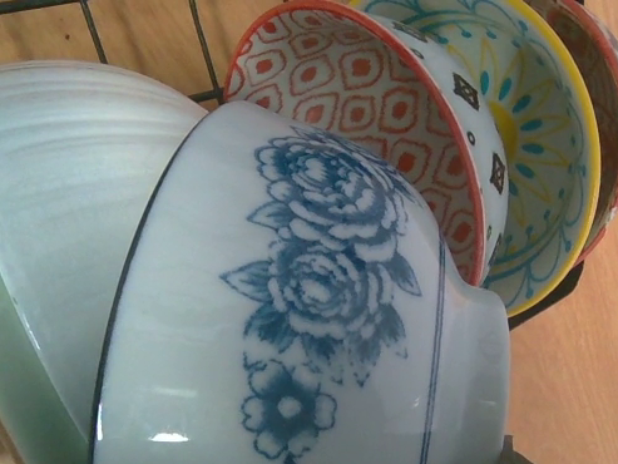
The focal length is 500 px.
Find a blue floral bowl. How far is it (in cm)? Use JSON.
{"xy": [291, 432], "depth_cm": 7.1}
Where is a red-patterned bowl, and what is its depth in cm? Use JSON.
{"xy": [309, 38], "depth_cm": 15.5}
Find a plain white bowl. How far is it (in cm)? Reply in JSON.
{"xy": [65, 143], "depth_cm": 9.3}
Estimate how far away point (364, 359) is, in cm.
7.5
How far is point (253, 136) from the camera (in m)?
0.090
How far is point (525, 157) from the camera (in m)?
0.153
